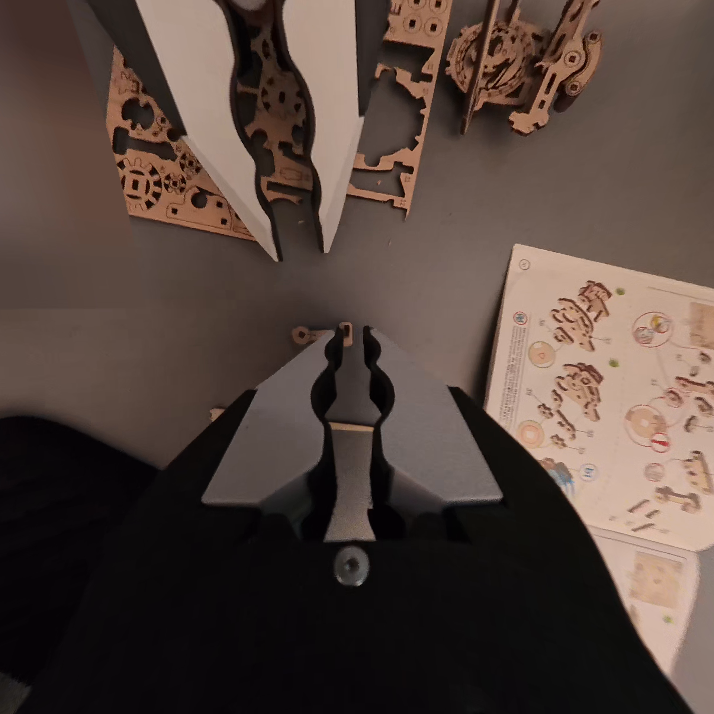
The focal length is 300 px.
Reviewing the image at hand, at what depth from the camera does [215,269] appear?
183mm

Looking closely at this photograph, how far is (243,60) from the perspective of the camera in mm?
172

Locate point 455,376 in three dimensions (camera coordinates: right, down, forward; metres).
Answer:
(0.059, 0.012, 0.179)

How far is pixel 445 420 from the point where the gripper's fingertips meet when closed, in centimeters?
8.0

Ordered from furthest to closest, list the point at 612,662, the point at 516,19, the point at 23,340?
the point at 23,340 > the point at 516,19 > the point at 612,662

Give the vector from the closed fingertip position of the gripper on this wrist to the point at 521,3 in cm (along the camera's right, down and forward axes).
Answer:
(10.1, -20.0, 2.8)

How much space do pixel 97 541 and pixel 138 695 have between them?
177 millimetres

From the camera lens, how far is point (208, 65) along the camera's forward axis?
10.2 cm

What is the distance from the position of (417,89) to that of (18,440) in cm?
29.8

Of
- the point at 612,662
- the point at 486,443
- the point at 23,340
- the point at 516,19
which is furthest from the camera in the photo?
the point at 23,340

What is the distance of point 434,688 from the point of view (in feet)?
0.126

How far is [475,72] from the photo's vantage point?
0.456ft

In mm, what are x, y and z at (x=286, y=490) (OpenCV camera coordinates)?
(-16, 29, 66)

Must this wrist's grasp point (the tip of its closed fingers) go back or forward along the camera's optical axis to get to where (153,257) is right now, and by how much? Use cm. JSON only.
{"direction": "forward", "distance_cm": 3.0}

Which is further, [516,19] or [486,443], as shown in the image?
[516,19]

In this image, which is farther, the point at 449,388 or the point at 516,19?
the point at 516,19

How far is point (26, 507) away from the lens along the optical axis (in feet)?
0.533

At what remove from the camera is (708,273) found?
176 millimetres

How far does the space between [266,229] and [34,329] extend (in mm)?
166

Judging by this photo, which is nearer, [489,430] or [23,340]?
[489,430]

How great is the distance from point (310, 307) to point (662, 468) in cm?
21.2

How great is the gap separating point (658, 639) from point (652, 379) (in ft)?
0.492

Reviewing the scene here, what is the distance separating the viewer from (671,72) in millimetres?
178

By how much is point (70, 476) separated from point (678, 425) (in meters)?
0.330

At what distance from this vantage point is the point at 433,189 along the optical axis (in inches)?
7.12

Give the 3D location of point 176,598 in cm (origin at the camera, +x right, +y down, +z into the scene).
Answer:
(-2.8, 3.7, 4.6)

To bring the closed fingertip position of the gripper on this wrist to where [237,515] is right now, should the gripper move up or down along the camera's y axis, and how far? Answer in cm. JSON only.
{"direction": "down", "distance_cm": 4.6}
